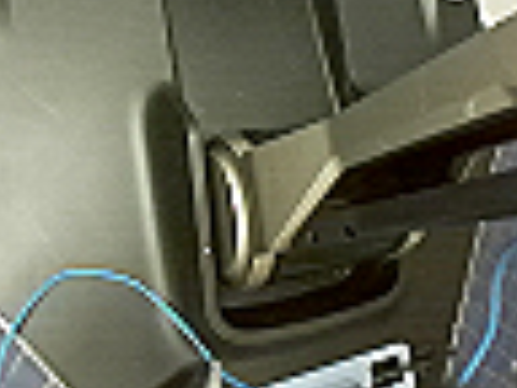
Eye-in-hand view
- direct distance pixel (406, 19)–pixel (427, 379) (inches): 16
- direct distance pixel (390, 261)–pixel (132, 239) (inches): 10
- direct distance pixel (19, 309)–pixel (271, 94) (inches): 12
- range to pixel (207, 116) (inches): 18
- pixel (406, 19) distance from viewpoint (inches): 22
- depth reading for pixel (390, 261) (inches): 19
